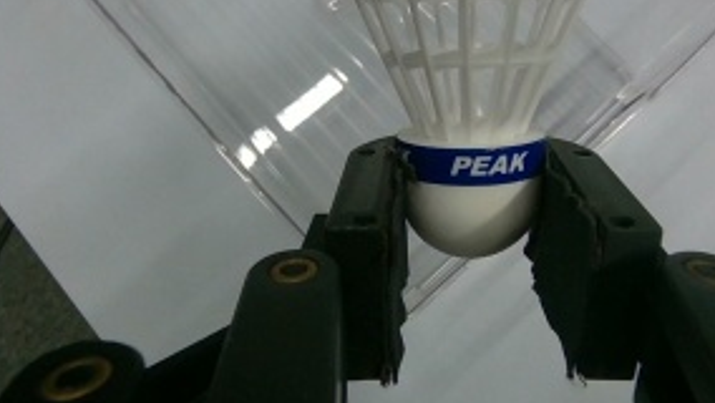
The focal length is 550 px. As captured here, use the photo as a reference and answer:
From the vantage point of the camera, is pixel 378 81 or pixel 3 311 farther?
pixel 3 311

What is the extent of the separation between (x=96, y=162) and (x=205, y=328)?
0.090 meters

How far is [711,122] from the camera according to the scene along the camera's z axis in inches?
9.05

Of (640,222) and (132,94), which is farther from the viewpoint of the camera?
(132,94)

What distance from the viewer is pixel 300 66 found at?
0.827ft

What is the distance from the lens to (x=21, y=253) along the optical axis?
93.8cm

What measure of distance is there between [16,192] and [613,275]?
0.264 metres

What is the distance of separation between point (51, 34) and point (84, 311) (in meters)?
0.129

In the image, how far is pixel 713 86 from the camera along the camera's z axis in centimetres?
23.1

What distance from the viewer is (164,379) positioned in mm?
69

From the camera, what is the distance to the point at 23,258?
937 mm

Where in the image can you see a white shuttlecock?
(469, 54)

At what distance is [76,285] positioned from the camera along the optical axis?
0.252 meters

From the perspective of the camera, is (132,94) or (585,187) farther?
(132,94)

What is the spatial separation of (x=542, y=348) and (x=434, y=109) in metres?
0.171

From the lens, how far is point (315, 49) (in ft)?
0.828

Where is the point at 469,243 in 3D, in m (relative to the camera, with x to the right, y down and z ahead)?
(0.020, 0.007, 0.097)

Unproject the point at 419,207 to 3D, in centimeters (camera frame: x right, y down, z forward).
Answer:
(1.1, 0.1, 9.8)
